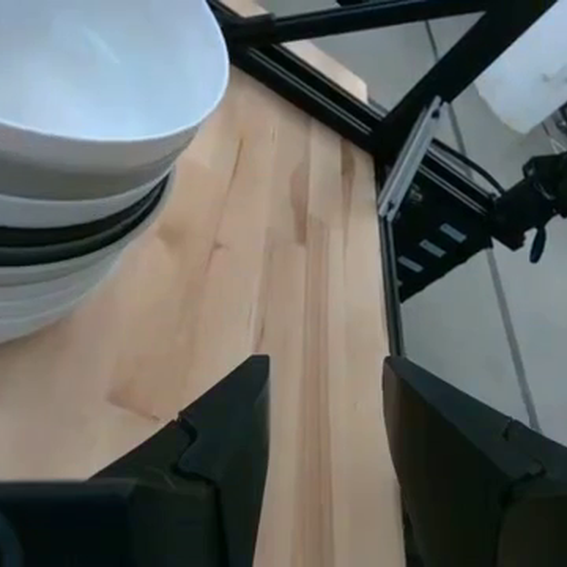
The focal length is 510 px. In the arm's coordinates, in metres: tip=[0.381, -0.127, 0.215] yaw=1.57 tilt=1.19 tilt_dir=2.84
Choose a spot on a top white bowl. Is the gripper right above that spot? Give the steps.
Top white bowl: at (76, 84)
Going straight down, the gripper lands: below the image
Gap right in the image ≈ -0.076 m
Gap up in the image ≈ 0.173 m
Image right, in the arm's axes = (cos(yaw), sin(yaw)) = (cos(1.57), sin(1.57)) = (0.001, 1.000)
Image up, in the arm's axes = (-sin(yaw), cos(yaw)) = (-1.000, 0.001)
Move = gap right * image right + gap up * image up = -0.076 * (0.001, 1.000) + 0.173 * (-1.000, 0.001) = (-0.173, -0.076) m
New position = tip + move = (0.381, -0.127) + (-0.173, -0.076) = (0.208, -0.203) m
Distance to move = sqrt((-0.173)^2 + (-0.076)^2) = 0.189 m
Lined up (within 0.02 m)? 0.189 >= 0.02, so no
